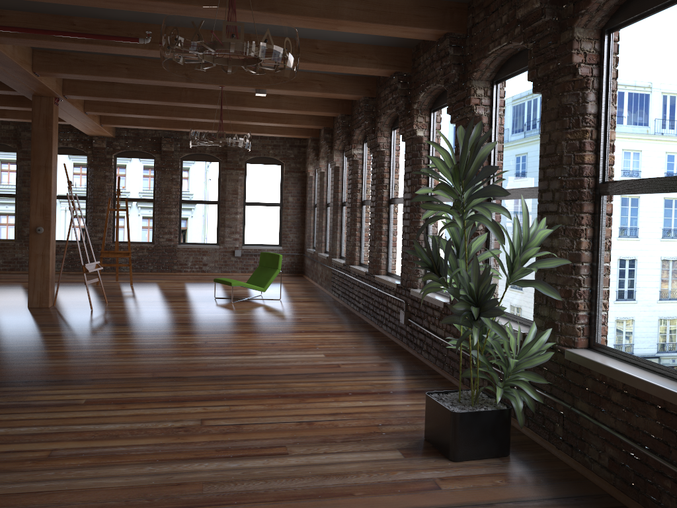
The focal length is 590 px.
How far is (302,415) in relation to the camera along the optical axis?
4320 millimetres

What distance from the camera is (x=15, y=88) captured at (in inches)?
316

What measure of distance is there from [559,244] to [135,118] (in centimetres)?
974

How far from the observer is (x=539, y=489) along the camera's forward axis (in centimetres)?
324

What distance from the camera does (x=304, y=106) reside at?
931cm

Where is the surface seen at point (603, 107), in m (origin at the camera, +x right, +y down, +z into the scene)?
(1.65, -0.74, 3.64)

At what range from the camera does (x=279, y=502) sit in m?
3.01

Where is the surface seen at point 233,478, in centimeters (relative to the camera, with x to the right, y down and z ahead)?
(-58, 140, 327)

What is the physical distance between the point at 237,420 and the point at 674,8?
3.73 meters

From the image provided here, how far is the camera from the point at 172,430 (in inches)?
156

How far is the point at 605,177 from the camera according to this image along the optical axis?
3.64 metres

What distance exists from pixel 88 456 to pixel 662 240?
3.50 m

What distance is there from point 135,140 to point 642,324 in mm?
12137

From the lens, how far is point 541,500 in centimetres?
312

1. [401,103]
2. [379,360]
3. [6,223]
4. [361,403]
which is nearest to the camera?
[361,403]

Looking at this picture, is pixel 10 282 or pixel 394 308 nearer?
pixel 394 308

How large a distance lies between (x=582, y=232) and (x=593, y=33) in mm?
1245

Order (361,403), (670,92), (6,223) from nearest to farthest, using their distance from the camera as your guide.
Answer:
(670,92)
(361,403)
(6,223)

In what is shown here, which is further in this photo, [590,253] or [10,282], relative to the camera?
[10,282]

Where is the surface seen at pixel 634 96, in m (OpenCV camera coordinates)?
(1.73, -0.76, 3.42)

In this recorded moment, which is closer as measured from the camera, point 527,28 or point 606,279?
point 606,279

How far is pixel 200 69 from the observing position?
146 inches

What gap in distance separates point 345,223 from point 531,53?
6715 millimetres
